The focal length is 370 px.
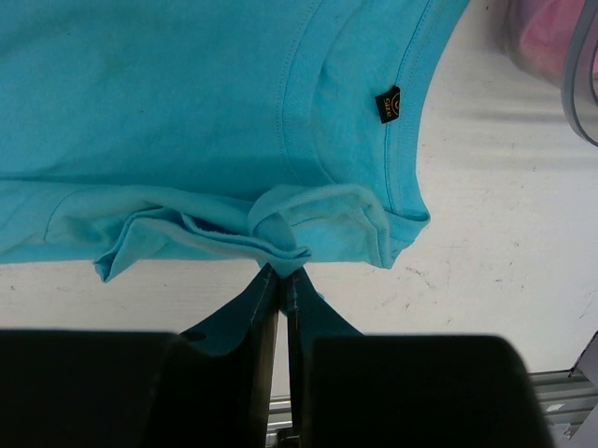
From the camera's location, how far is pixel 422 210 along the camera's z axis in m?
0.253

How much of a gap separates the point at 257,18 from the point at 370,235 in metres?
0.145

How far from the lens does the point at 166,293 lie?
0.261 meters

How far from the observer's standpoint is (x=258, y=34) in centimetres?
18.8

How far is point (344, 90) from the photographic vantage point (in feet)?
0.687

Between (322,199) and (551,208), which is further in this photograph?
(551,208)

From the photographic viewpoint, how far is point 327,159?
228mm

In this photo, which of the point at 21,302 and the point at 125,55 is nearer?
the point at 125,55

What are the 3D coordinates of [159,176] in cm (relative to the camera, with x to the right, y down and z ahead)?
(-8.3, -3.1, 21.7)

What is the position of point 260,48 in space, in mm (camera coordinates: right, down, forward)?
(-21, -96, 191)

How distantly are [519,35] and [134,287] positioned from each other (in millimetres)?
275

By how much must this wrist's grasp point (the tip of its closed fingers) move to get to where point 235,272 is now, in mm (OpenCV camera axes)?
(-39, 14, 113)

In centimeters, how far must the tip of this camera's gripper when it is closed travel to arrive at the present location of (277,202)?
5.5

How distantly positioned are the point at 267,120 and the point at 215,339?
6.33 inches

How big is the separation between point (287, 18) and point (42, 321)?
256 mm

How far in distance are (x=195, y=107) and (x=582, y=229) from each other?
31.6 cm

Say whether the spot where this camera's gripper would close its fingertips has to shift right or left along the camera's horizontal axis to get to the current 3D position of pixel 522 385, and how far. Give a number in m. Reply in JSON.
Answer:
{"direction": "right", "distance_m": 0.027}

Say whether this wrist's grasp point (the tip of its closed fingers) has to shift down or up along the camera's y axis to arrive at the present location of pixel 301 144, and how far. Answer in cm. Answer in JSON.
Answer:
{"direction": "up", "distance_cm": 6.8}

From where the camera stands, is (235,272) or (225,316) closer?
(225,316)

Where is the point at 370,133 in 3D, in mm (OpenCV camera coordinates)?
(44, -59, 225)

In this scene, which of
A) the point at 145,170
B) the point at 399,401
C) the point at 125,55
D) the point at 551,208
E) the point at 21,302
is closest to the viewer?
the point at 399,401

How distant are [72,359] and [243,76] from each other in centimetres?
19.0

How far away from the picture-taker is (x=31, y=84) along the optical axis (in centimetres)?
18.2

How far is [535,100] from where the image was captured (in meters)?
0.235

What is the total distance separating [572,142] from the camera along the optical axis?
0.256 metres

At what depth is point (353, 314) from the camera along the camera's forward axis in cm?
30.4

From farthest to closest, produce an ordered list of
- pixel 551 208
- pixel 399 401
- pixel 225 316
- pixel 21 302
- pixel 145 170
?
pixel 551 208 → pixel 21 302 → pixel 145 170 → pixel 225 316 → pixel 399 401
